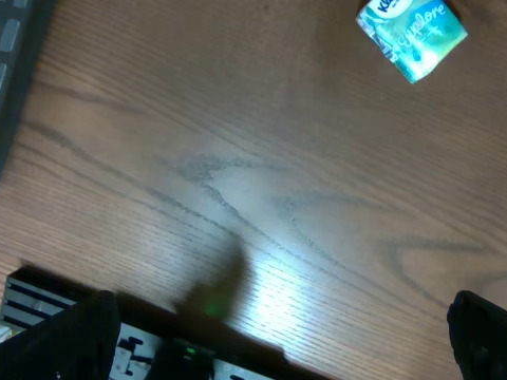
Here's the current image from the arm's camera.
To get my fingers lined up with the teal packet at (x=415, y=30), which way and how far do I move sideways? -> It's 10.8 centimeters right.
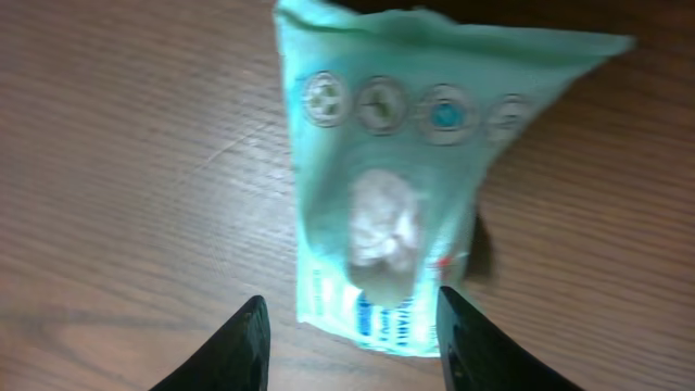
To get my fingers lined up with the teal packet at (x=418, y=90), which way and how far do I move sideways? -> It's 1.9 centimeters right.
